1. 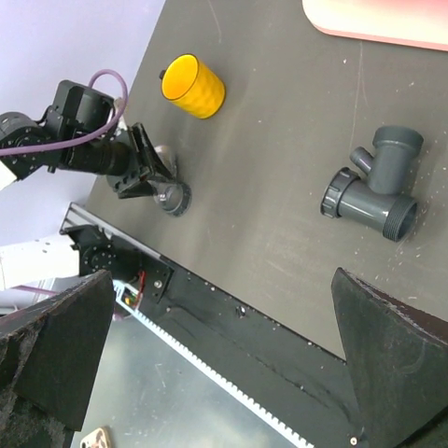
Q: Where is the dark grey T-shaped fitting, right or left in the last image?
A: right
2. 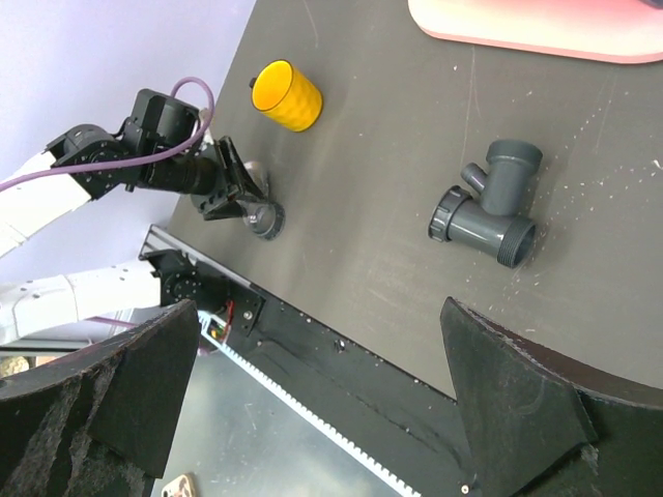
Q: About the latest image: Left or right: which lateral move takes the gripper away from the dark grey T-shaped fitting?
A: left
